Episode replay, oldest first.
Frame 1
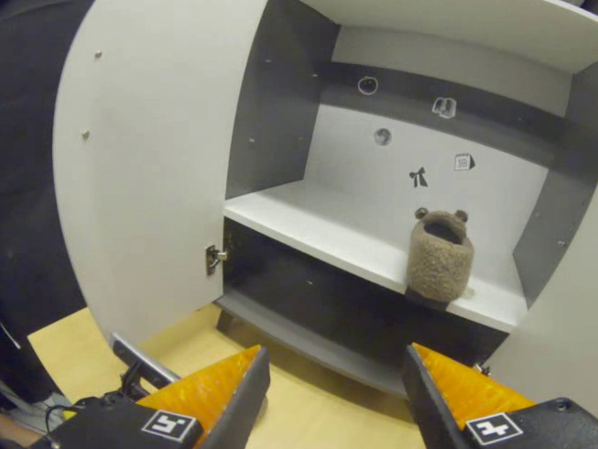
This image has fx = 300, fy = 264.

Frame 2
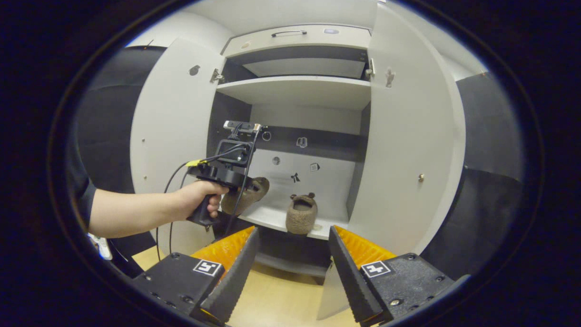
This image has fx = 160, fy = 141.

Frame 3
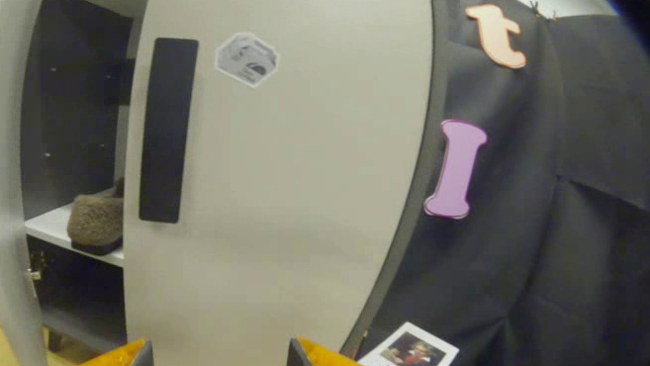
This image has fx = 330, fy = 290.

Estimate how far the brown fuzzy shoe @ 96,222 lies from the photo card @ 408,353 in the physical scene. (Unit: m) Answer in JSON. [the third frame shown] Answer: {"value_m": 0.694}
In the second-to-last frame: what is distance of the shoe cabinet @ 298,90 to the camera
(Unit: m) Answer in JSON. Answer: {"value_m": 0.424}
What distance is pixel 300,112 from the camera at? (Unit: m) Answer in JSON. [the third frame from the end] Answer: {"value_m": 0.563}
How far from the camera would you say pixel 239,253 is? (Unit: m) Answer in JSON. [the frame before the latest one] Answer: {"value_m": 0.089}
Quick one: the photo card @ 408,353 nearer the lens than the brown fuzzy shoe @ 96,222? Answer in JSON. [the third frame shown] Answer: {"value": false}
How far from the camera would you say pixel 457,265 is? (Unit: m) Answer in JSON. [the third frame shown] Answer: {"value_m": 0.870}
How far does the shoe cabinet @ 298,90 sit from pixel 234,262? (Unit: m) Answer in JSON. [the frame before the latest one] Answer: {"value_m": 0.485}
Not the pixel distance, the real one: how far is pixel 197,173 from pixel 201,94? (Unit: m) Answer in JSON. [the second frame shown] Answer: {"value_m": 0.310}
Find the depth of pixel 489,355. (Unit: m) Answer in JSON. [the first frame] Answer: {"value_m": 0.292}
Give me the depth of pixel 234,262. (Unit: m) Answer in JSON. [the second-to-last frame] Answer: {"value_m": 0.076}
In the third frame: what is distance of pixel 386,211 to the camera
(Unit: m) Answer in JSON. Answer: {"value_m": 0.275}
